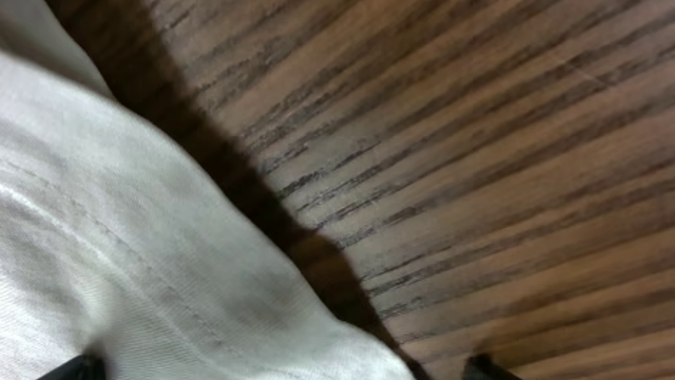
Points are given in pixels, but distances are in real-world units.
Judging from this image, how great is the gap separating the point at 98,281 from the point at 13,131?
2.9cm

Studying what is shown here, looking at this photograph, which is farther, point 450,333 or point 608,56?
point 450,333

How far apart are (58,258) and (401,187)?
5.8 centimetres

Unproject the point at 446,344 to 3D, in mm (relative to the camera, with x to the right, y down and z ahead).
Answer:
(21, 30, 92)

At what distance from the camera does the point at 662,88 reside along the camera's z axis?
0.059m

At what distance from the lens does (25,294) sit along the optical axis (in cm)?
7.8

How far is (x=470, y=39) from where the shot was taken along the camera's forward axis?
0.186ft

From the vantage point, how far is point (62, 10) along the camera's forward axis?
0.058m

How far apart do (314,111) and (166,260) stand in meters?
0.036

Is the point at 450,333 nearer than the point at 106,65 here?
No

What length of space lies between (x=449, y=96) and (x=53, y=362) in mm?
90

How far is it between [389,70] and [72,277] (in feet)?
0.208

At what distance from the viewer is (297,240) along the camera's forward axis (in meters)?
0.079

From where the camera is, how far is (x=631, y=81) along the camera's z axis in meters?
0.058

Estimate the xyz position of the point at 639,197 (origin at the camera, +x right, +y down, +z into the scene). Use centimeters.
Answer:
(4.1, 0.1, 6.8)

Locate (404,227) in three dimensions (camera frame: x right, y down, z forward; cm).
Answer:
(1.0, 0.6, 7.5)

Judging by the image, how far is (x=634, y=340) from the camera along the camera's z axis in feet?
0.283

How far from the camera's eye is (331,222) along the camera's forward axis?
76 mm

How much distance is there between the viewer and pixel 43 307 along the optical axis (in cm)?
8.0
